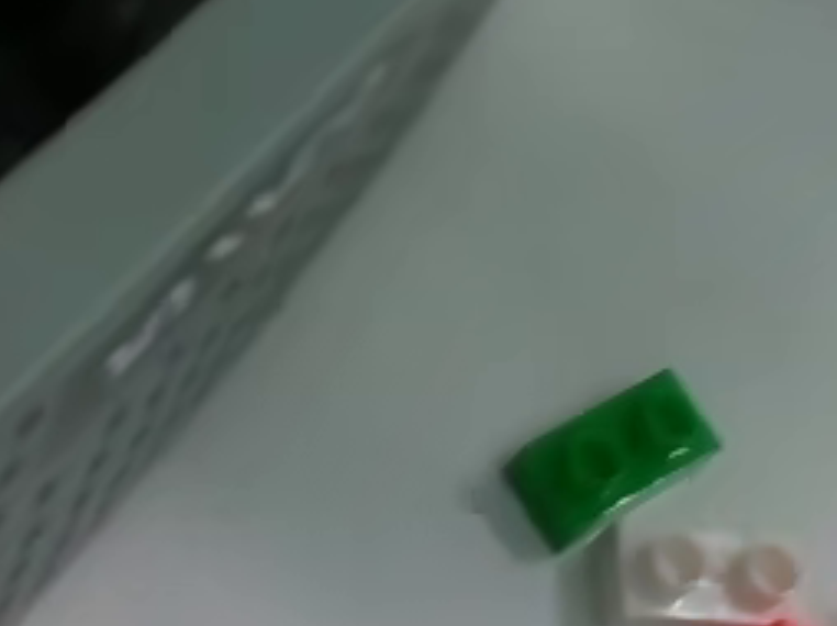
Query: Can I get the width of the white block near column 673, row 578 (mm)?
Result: 14 mm
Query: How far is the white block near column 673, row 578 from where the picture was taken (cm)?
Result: 29 cm
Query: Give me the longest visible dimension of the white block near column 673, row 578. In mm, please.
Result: 29 mm
